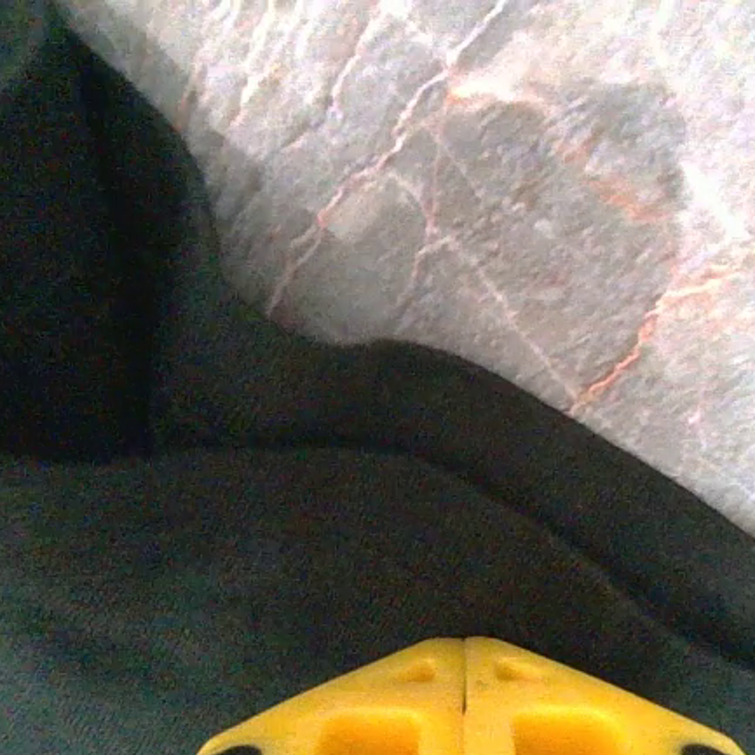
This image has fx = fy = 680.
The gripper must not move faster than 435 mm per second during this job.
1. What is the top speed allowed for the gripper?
The top speed allowed is 435 mm per second.
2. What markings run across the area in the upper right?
Pinkish and white veins
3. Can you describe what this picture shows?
A yellow two-part gripper is at the bottom edge, in front of dark, folded fabric spread over a grey, marble-look surface.
4. Is the black cloth at (x=164, y=558) leftward or rightward of the gripper?
left
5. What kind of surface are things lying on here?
They are lying on a grey surface that looks like marble or stone.
